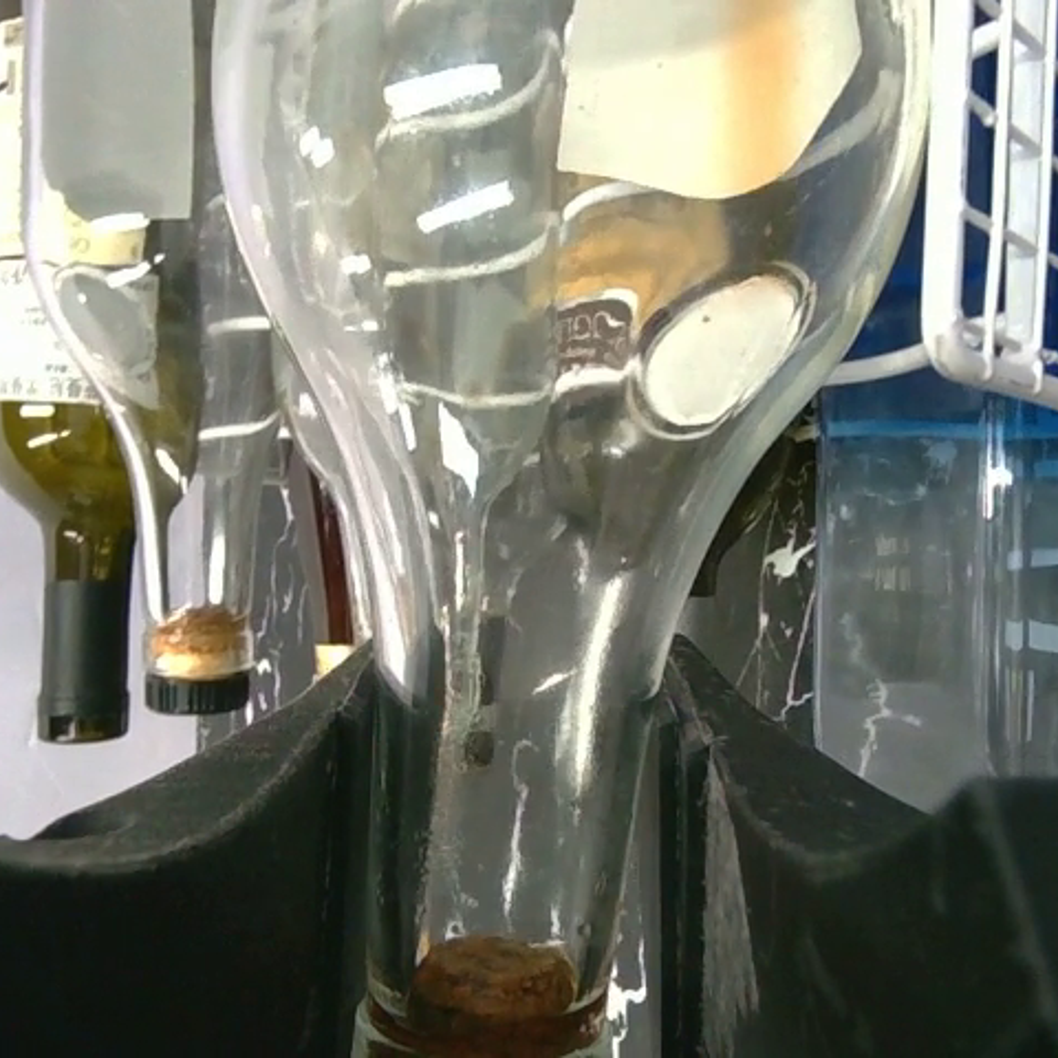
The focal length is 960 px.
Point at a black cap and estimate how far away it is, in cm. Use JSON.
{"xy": [84, 605], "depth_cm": 33.1}
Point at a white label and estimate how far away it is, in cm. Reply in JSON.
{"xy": [708, 78], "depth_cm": 11.5}
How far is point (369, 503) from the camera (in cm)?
12.1
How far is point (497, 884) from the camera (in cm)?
11.6
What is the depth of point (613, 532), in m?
0.120
